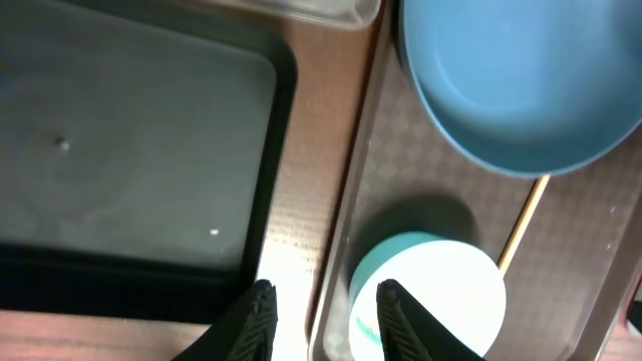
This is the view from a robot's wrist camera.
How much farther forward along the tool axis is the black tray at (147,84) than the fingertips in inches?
5.5 inches ahead.

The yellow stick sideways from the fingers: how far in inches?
Around 7.3 inches right.

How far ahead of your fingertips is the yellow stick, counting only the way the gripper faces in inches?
Estimated 7.0 inches.

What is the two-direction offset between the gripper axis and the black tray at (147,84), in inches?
Shift 4.3 inches left and 1.5 inches up.

